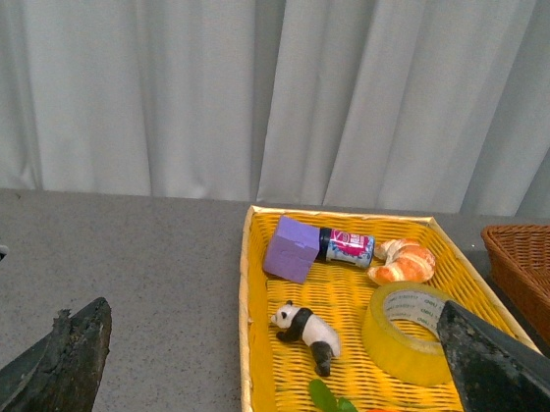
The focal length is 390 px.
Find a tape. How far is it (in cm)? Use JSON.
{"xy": [415, 360], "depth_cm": 39.1}
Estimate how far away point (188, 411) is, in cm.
37.6
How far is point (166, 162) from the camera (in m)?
0.71
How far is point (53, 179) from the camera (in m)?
0.73
